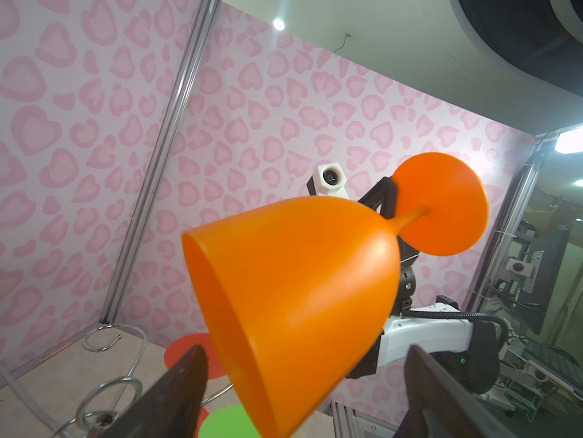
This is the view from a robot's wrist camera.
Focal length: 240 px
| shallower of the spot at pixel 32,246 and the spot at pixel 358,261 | the spot at pixel 358,261 |
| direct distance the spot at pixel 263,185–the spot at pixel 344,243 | 0.665 metres |
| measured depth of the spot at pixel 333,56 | 0.723 metres |
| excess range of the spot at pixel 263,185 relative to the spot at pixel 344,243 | 0.648 metres |
